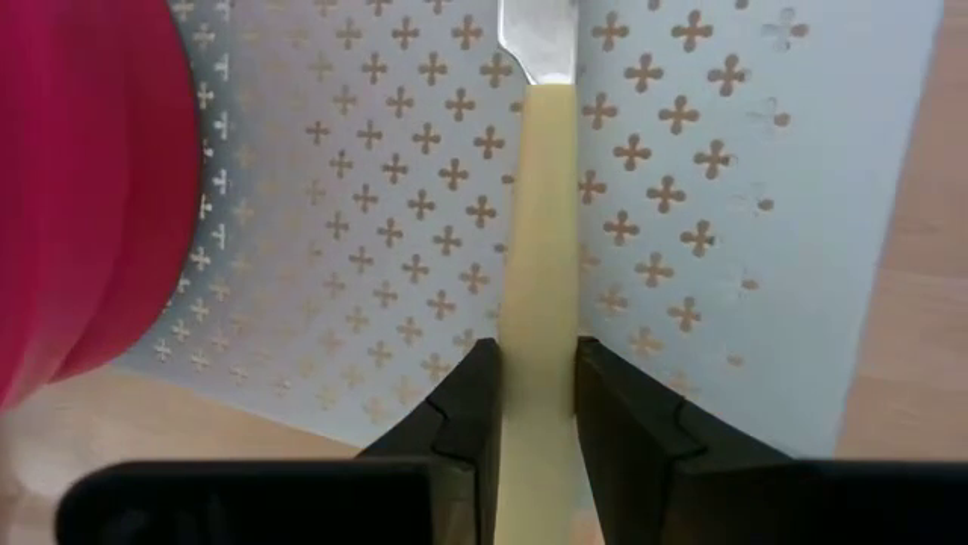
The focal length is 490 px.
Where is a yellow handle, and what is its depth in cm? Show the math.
Pixel: (539, 303)
Opposite edges: (501, 314), (577, 315)
Size in the image = sqrt((577 - 501)^2 + (315 - 314)^2) = 76 px
Actual size ≈ 1.6 cm
Distance = focal length * actual size / size in the image = 490 * 1.6 / 76 = 10.3 cm
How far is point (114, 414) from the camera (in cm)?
38.3
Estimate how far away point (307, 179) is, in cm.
13.1
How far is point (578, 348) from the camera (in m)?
0.100
